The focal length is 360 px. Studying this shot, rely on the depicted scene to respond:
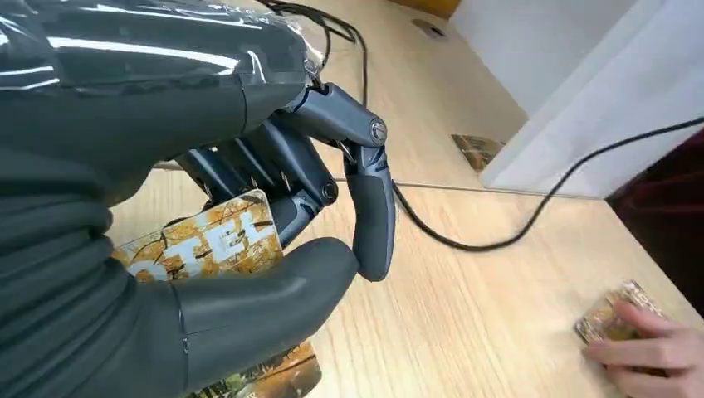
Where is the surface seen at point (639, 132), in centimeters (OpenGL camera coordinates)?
(26.7, 6.5, -33.3)

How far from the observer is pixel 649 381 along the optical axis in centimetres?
23.3

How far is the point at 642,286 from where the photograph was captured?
0.367m

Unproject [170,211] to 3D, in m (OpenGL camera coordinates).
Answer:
(-0.114, -0.006, -0.216)

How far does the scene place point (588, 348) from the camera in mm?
266

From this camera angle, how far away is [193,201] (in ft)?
0.741

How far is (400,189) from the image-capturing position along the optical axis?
0.978 ft

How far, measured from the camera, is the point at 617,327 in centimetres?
29.5

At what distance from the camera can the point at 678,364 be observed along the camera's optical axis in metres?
0.225

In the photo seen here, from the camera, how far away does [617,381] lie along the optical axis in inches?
9.84

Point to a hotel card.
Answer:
(203, 242)
